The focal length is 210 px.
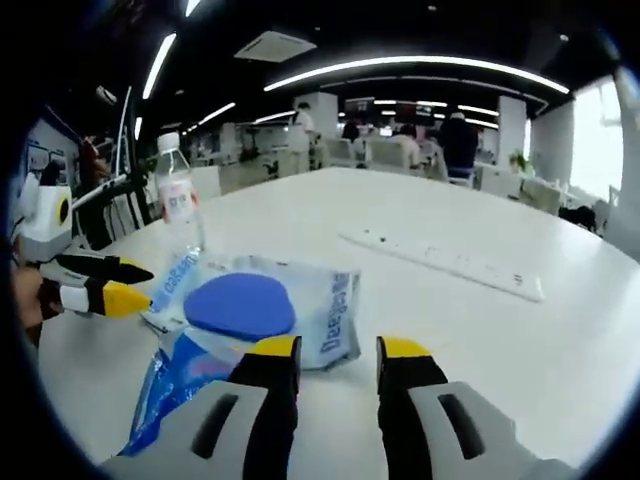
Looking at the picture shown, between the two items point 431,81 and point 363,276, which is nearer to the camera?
point 363,276

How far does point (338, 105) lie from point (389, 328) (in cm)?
601.4

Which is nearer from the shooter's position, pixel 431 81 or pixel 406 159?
pixel 406 159

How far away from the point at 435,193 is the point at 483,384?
533mm

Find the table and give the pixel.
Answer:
(520, 340)

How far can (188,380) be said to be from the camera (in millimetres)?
83

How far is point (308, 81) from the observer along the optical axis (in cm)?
422.1

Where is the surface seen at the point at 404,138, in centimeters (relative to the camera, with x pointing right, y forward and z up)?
(79.4, 206.4, 116.7)

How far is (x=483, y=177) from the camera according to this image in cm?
210.3

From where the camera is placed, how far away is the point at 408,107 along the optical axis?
2494mm

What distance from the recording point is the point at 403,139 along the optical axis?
2067 millimetres

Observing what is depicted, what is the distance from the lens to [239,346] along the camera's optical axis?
0.13 meters

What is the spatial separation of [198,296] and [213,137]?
5.79 m

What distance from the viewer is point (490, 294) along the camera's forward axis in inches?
6.96

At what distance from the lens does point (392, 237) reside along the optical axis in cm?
29.8

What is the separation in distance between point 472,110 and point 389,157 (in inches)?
158.01

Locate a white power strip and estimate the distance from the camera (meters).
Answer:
[445, 262], 0.235 meters

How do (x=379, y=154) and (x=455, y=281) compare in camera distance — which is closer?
(x=455, y=281)

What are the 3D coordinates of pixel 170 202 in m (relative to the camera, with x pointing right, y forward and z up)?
(-0.206, 0.205, 0.051)
